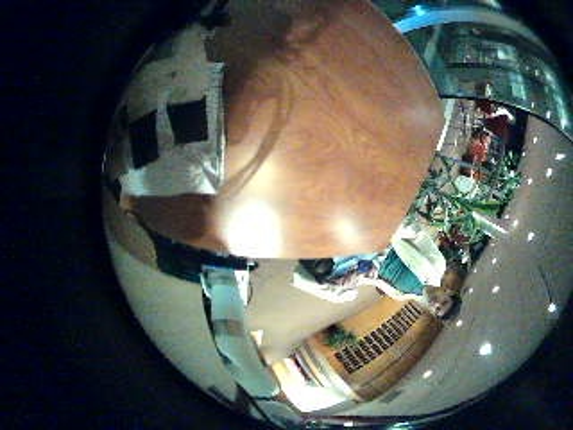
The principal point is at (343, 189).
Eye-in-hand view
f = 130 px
In the depth comparison of point (260, 194) and point (425, 291), the closer one is point (260, 194).
The nearer to the camera, of point (274, 275) and point (393, 301), is point (274, 275).
The nearer to the camera, of point (328, 137) and point (389, 190), is point (328, 137).
The z-distance from the camera to point (455, 201) is 57.0 cm.
The vector from point (455, 201) to point (328, 137) has a length of 72.0 cm.
